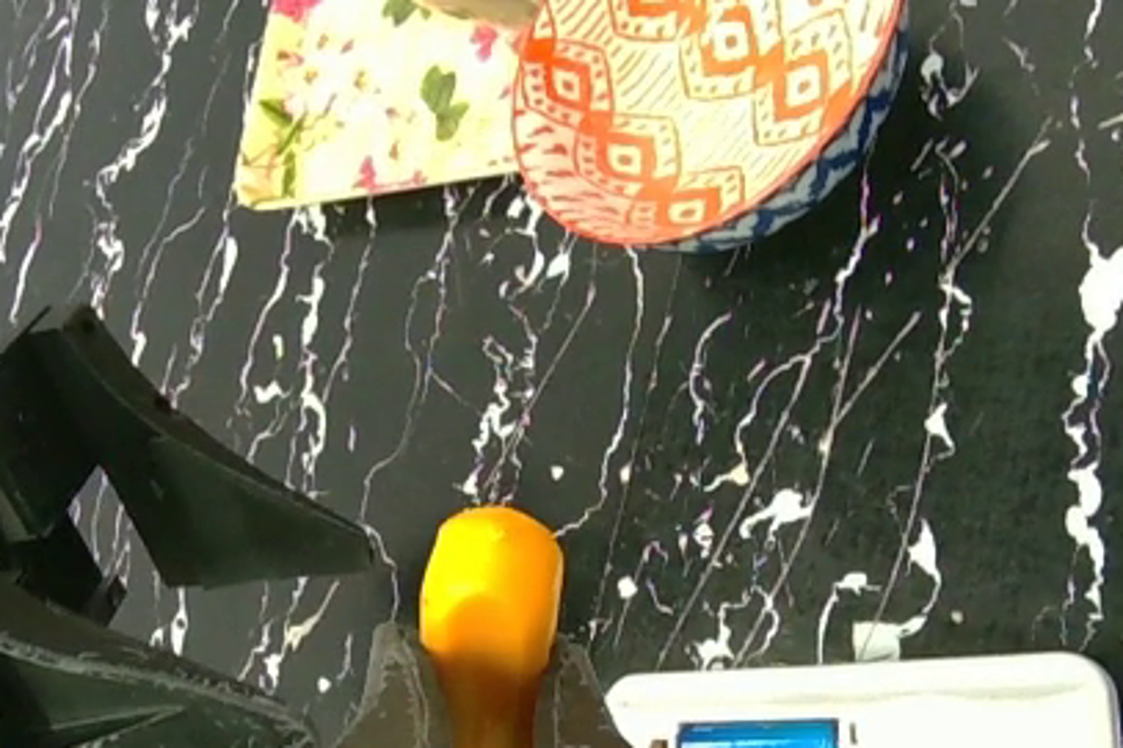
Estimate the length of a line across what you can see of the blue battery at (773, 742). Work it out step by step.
True span ≈ 4.3 cm
Edges: (677, 742), (837, 742)
Span in pixels = 837 - 677 = 160 px
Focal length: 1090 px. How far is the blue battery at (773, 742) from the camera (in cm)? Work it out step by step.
Depth = focal length * true span / span in pixels = 1090 * 4.3 / 160 = 29.3 cm
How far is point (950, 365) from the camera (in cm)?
28.5
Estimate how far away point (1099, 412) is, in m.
0.26
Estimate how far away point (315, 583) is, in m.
0.42
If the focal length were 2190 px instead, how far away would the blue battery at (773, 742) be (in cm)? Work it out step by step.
Depth = focal length * true span / span in pixels = 2190 * 4.3 / 160 = 58.9 cm
